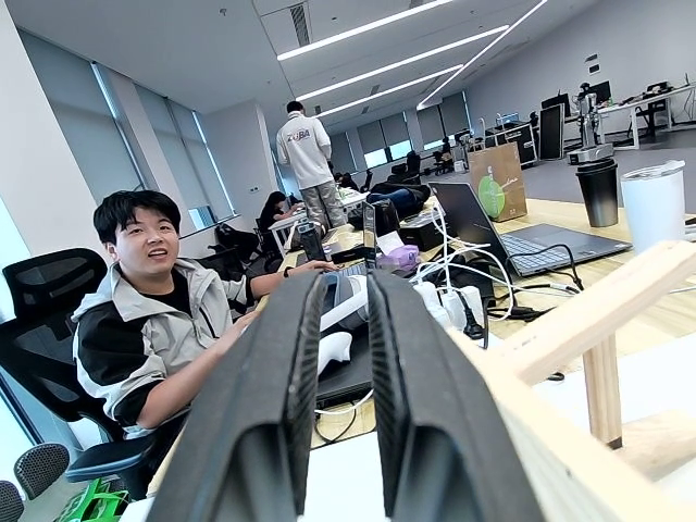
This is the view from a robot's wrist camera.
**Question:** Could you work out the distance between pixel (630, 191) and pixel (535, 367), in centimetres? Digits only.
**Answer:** 59.0

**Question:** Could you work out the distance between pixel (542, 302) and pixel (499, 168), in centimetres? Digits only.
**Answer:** 69.0

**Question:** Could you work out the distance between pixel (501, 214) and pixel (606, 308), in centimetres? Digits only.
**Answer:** 107.0

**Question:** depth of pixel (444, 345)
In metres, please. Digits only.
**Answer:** 0.065

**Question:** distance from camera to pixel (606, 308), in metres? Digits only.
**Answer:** 0.215

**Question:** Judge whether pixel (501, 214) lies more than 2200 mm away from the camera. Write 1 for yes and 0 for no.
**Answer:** 0

